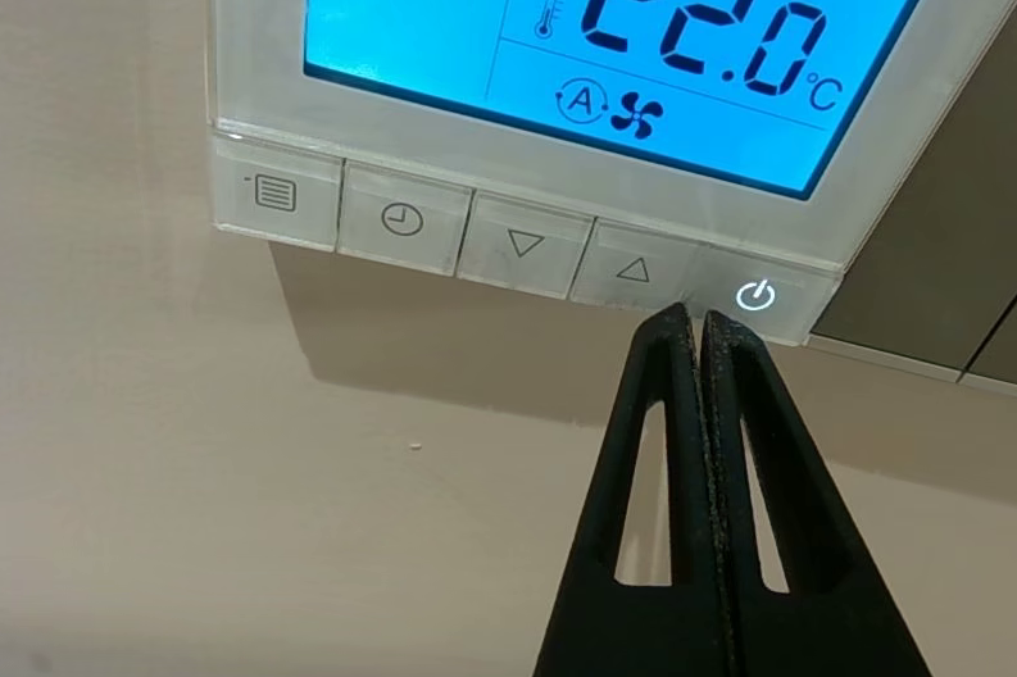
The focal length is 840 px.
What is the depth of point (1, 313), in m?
0.139
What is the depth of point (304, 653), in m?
0.224
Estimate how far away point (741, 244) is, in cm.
11.6
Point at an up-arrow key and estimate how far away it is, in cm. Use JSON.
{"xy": [632, 271], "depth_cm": 11.8}
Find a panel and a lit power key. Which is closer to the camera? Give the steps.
Panel: pixel (255, 44), depth ≈ 9.4 cm
Lit power key: pixel (754, 295), depth ≈ 12.2 cm
Depths: 9.4 < 12.2
Closer to the camera: panel
